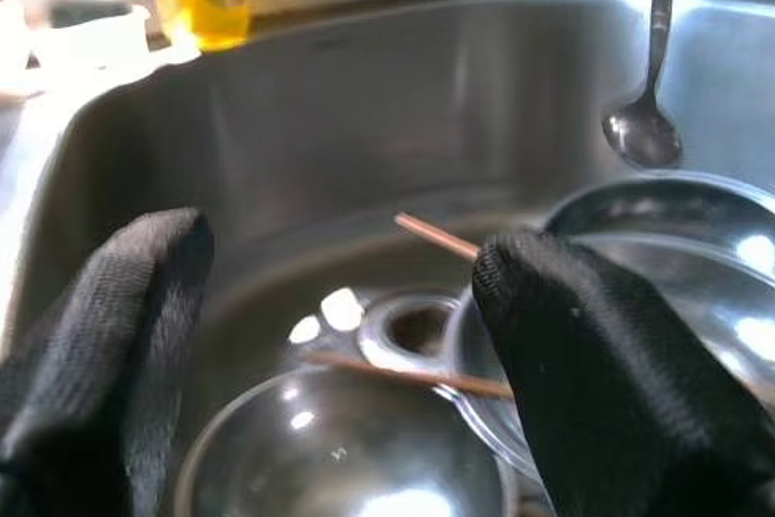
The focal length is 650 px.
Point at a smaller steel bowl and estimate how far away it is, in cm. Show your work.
Location: (344, 478)
Edge pixels: (184, 465), (504, 465)
Size in pixels = 504 − 184 = 320 px
True size ≈ 14.7 cm
Distance from the camera = focal length × true size / size in pixels = 650 × 14.7 / 320 = 29.9 cm
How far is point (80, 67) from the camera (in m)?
0.47
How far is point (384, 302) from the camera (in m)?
0.51
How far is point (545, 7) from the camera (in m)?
0.51
